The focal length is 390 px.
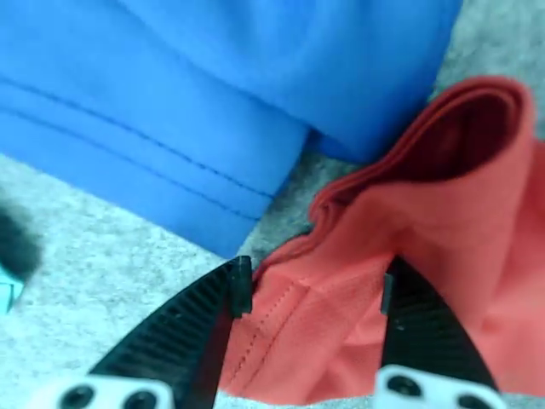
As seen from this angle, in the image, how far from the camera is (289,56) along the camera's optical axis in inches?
2.65

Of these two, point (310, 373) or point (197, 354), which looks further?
point (310, 373)

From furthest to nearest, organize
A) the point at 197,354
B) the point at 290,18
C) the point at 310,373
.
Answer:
the point at 310,373
the point at 197,354
the point at 290,18

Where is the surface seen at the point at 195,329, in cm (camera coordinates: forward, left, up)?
(9.3, 1.6, -3.1)

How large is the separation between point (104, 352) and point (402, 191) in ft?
0.432

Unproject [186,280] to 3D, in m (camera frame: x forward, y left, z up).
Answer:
(0.135, 0.027, -0.028)

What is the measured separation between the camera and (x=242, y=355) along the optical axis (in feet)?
0.436

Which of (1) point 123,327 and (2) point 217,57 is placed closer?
(2) point 217,57

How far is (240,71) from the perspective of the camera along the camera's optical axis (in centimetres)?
6.8

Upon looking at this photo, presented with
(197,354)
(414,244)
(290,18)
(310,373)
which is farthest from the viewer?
(310,373)

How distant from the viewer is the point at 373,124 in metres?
0.088

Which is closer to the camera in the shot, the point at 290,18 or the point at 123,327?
the point at 290,18

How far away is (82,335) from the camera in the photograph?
0.492ft

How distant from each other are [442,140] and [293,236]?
2.06 inches

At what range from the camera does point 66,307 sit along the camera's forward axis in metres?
0.141

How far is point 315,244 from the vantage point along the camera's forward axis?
11.5 cm

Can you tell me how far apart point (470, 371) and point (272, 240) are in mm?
66

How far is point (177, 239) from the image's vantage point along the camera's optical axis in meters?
0.125

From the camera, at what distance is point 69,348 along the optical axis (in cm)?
15.5

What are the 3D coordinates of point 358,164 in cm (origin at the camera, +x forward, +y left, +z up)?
(10.8, -2.6, 1.0)

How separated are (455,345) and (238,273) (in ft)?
0.191

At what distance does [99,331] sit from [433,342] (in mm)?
120

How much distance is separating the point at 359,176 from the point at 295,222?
0.028 metres
